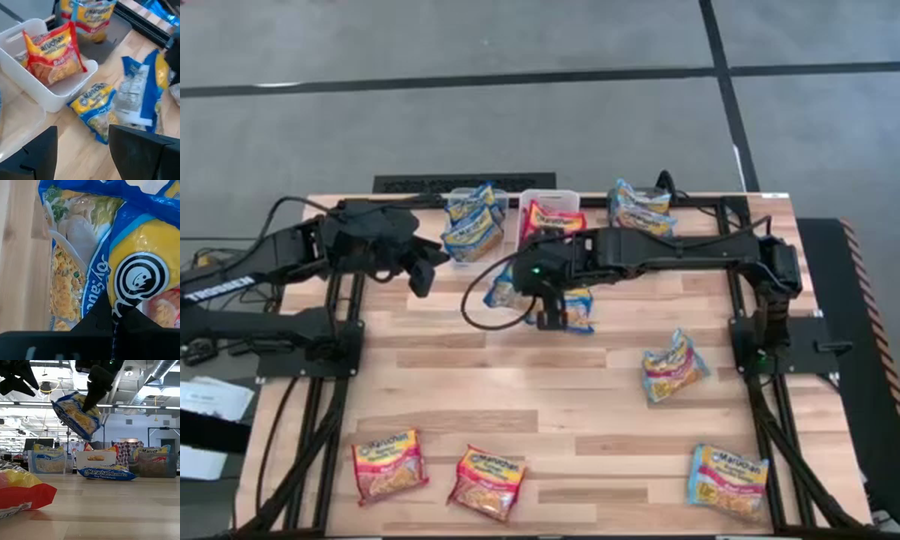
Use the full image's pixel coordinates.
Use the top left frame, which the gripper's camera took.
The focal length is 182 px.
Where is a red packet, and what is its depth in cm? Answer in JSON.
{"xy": [51, 52], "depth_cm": 36.9}
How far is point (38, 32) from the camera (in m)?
0.441
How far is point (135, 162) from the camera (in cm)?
7.1
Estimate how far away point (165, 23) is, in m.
0.749
